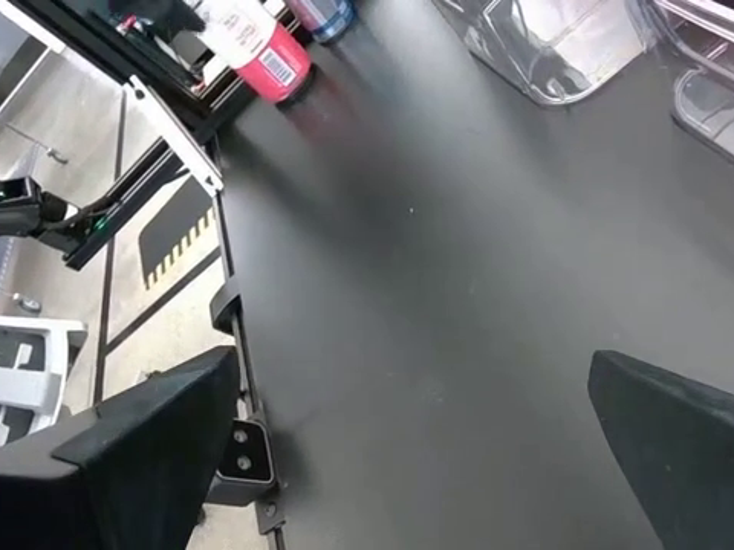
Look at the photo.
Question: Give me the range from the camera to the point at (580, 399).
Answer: Approximately 8.9 inches

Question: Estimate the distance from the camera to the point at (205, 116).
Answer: Approximately 23.2 inches

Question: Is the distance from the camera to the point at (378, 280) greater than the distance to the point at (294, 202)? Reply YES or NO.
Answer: NO

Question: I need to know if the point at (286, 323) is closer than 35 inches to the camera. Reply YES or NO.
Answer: YES

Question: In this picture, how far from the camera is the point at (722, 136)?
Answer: Approximately 9.4 inches

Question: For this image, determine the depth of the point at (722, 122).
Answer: Approximately 9.5 inches

